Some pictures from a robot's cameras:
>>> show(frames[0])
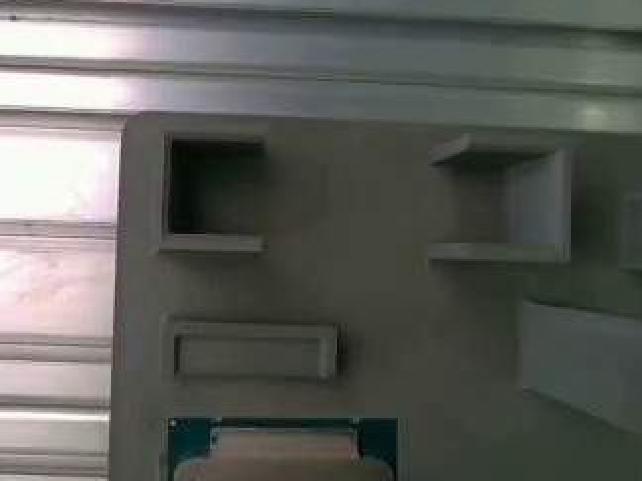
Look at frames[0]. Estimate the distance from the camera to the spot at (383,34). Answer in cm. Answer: It's roughly 28.6 centimeters from the lens.
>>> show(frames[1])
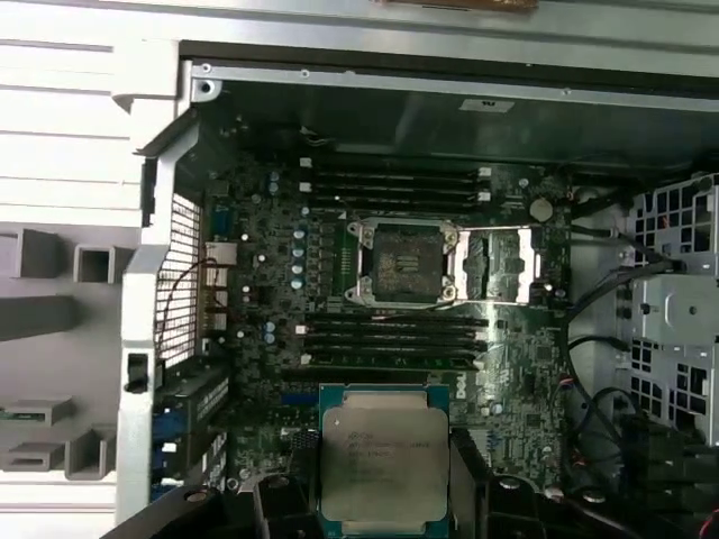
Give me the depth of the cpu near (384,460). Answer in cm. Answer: I'd say 14.9 centimeters.
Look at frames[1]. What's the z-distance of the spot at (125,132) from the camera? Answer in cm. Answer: About 38.8 centimeters from the camera.
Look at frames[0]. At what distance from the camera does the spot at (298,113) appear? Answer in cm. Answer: Close to 28.2 centimeters.
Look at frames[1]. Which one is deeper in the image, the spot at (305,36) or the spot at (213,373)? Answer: The spot at (305,36), it's more distant.
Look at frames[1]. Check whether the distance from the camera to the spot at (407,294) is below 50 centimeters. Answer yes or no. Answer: yes
